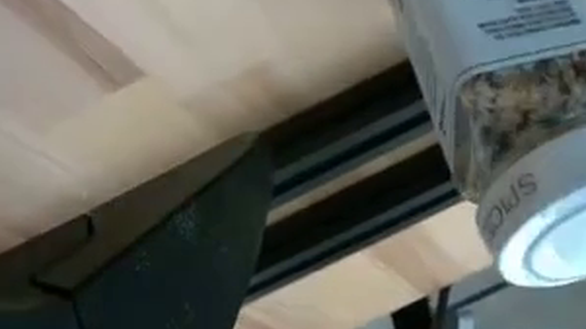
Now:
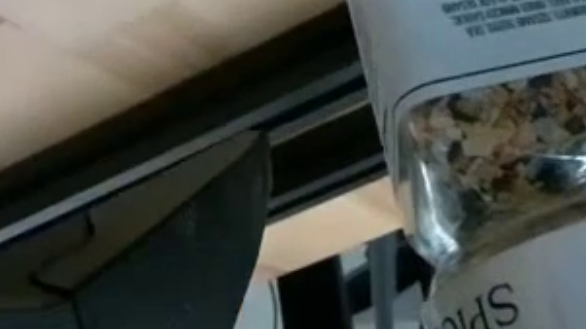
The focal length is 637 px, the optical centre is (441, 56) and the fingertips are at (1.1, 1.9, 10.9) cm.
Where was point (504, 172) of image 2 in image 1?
[523, 118]
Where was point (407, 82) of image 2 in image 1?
[460, 67]
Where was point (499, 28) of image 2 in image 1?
[513, 35]
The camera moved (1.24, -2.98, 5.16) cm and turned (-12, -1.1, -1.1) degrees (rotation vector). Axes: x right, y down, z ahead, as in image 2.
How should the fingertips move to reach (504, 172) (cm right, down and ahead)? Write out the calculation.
Match in image 1: (523, 118)
Lens distortion: small
Without the rotation = (523, 118) rotated by (12, 1.1, 1.1) degrees = (536, -14)
Shift in y = -14 − 172 = -186 px
Pixels from centre = -14 − 56 = -70 px
Depth = (focal length × move down − pixels from centre × move ahead) / shift = (637 × (-2.98) − (-70) × 5.16) / (-186) = (-1898.26 − (-361.2)) / (-186) = -1537.06 / (-186) = 8.3 cm
Right of the camera = (x − centre x) × depth / focal length = (504 − 441) × 8.3 / 637 = 0.8 cm
Down from the camera = (y − centre y) × depth / focal length = (172 − 56) × 8.3 / 637 = 1.5 cm
From the fingertips = (right, down, depth) − fingertips = (0.8, 1.5, 8.3) − (1.1, 1.9, 10.9) = (-0.3, -0.4, -2.6) cm
Between the fingers? maybe
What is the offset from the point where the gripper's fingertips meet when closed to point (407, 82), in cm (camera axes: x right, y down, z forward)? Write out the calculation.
Match in image 1: (460, 67)
Lens distortion: small
Without the rotation = (460, 67) rotated by (12, 1.1, 1.1) degrees = (474, -67)
Shift in y = -67 − 82 = -149 px
Pixels from centre = -67 − 56 = -123 px
Depth = (focal length × move down − pixels from centre × move ahead) / shift = (637 × (-2.98) − (-123) × 5.16) / (-149) = (-1898.26 − (-634.68)) / (-149) = -1263.58 / (-149) = 8.5 cm
Right of the camera = (x − centre x) × depth / focal length = (407 − 441) × 8.5 / 637 = -0.5 cm
Down from the camera = (y − centre y) × depth / focal length = (82 − 56) × 8.5 / 637 = 0.3 cm
From the fingertips = (right, down, depth) − fingertips = (-0.5, 0.3, 8.5) − (1.1, 1.9, 10.9) = (-1.6, -1.6, -2.4) cm
Between the fingers? no
